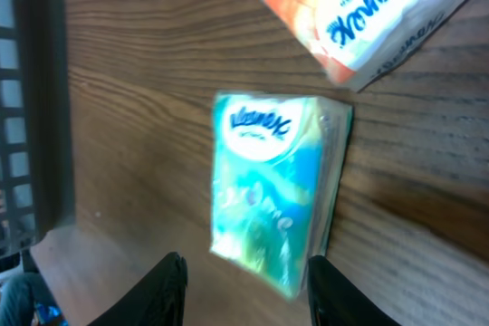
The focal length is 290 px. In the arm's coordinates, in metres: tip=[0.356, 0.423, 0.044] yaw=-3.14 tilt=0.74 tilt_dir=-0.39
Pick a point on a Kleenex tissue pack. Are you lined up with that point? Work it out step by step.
Kleenex tissue pack: pixel (281, 134)
Going straight down, the gripper lands at: (287, 248)
Offset right in the image ≈ -0.003 m
Offset up in the image ≈ 0.042 m
Image right, in the arm's axes = (cos(yaw), sin(yaw)) = (cos(-3.14), sin(-3.14)) = (-1.000, -0.002)
Image up, in the arm's axes = (-sin(yaw), cos(yaw)) = (0.002, -1.000)
Move = offset right × image right + offset up × image up = -0.003 × (-1.000, -0.002) + 0.042 × (0.002, -1.000) = (0.003, -0.042) m
Goal = tip + move = (0.356, 0.423) + (0.003, -0.042) = (0.359, 0.381) m
Length of the move = √(0.003² + (-0.042)²) = 0.042 m
Lined up (within 0.02 m)? 0.042 ≥ 0.02, so no
